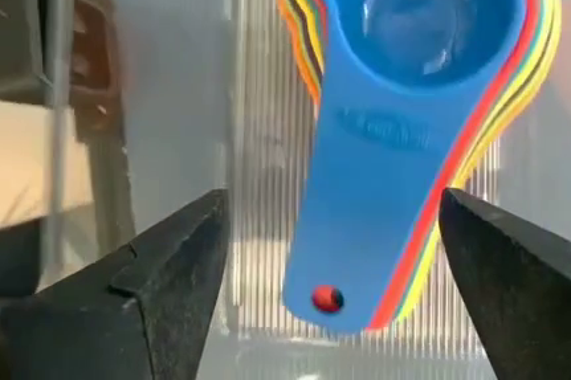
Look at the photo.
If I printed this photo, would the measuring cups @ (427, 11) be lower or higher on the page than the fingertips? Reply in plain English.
The measuring cups @ (427, 11) is higher in the photo.
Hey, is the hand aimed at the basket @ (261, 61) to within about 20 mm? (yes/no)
No.
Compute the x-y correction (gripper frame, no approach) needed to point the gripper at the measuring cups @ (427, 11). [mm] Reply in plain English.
The gripper should go 28 mm to the right and 47 mm up.
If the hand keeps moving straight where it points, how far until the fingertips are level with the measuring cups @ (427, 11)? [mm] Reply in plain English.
Around 53 mm to go.
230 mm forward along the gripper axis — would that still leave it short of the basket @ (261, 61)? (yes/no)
No.
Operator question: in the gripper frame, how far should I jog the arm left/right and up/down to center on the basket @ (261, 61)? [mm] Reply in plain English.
The in-plane displacement from the gripper axis to the basket @ (261, 61) amounts to 32 mm to the left and 21 mm up.
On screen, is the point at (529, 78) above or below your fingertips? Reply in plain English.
The point at (529, 78) appears above the fingertips in the 2D image.
